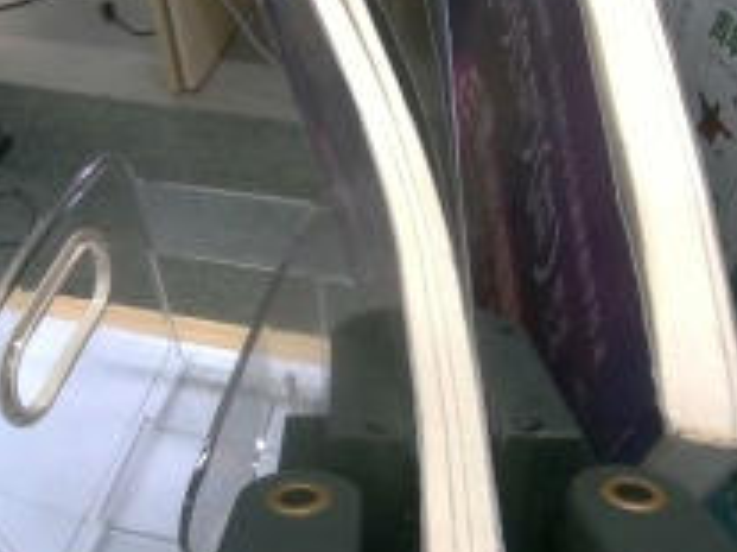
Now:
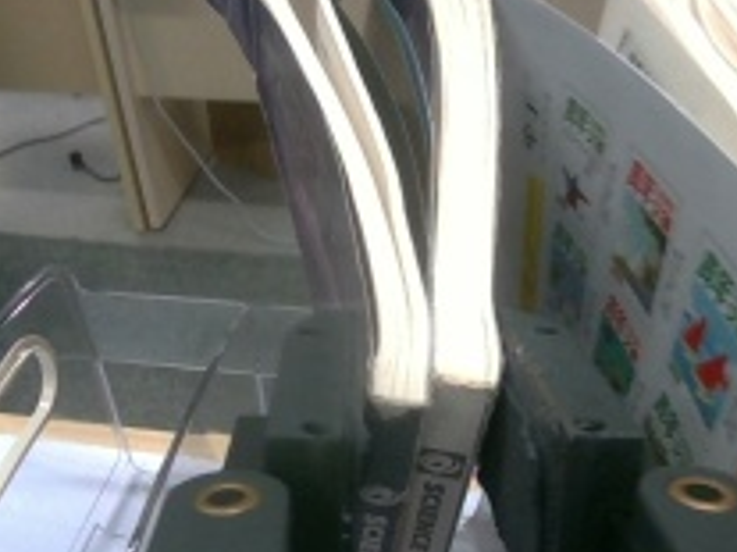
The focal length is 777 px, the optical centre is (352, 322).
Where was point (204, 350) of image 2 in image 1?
[259, 244]
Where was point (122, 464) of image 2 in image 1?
[172, 356]
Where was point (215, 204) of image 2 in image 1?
[252, 66]
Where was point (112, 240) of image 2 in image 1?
[145, 100]
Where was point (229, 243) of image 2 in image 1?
[266, 109]
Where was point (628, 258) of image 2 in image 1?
out of view
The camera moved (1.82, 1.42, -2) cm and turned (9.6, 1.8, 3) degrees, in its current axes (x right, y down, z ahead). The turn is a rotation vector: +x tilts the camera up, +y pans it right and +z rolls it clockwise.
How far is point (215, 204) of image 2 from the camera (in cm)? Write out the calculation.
Same point in image 1: (252, 66)
Lens distortion: small
Without the rotation = (252, 66) rotated by (-9.6, -1.8, -3) degrees = (222, 209)
Parallax in x = 222 - 215 = 7 px, too small to triangulate
Depth by eye: about 186.1 cm
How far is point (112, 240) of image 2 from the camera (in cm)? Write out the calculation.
Same point in image 1: (145, 100)
Lens distortion: small
Without the rotation = (145, 100) rotated by (-9.6, -1.8, -3) degrees = (118, 246)
Parallax in x = 118 - 112 = 6 px, too small to triangulate
Depth by eye: about 175.2 cm
